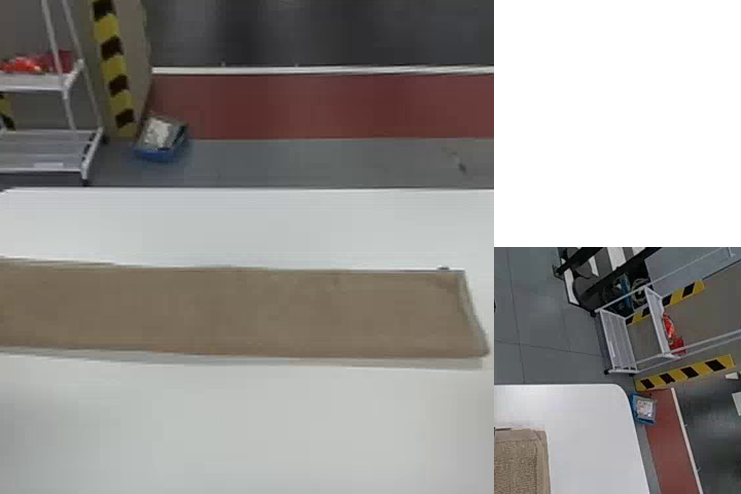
[request] Let me know the depth of the towel near (x=515, y=463). I need it in m. Tell me briefly.
[reply] Somewhere near 0.21 meters.
[request] How much depth separates the spot at pixel (x=621, y=365) from the spot at pixel (x=724, y=483)? I need it in m. Tell me briefly.
[reply] Close to 1.48 meters.
[request] depth from camera for the spot at pixel (x=543, y=322)
I need it in m. Answer in a sentence.
[reply] The depth is 1.40 meters.
[request] Depth estimate for the spot at pixel (x=503, y=369), please. I need it in m. Answer in a sentence.
[reply] It's about 1.07 meters away.
[request] The spot at pixel (x=526, y=261) and the spot at pixel (x=683, y=438): which one is nearer to the camera? Answer in a sentence.
[reply] The spot at pixel (x=526, y=261) is nearer the lens.
[request] Taking depth into account, what's the distance between the spot at pixel (x=683, y=438) and the towel near (x=515, y=463)? I need it in m. Answer in a sentence.
[reply] I get 2.73 meters.
